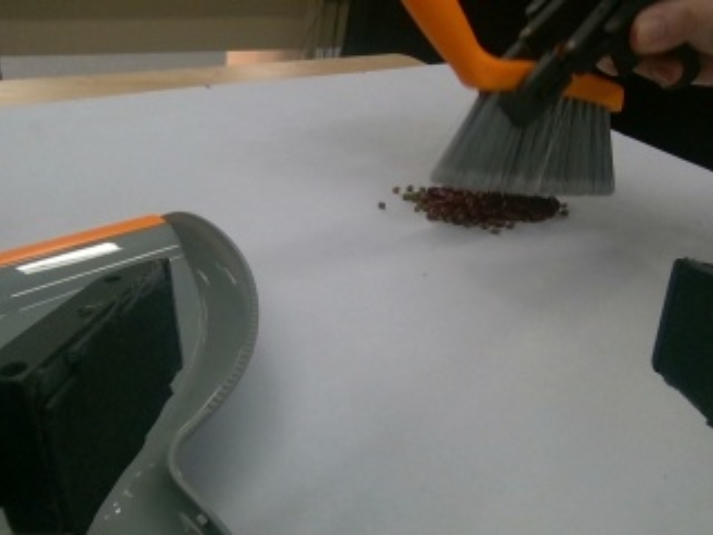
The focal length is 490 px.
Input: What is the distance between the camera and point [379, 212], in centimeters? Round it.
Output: 32 cm
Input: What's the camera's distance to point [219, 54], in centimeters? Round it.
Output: 153 cm
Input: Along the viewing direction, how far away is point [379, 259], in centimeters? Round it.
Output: 28 cm
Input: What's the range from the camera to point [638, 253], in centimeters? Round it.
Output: 34 cm
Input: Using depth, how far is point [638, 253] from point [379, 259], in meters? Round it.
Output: 0.20 m
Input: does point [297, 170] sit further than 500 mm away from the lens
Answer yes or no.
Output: no
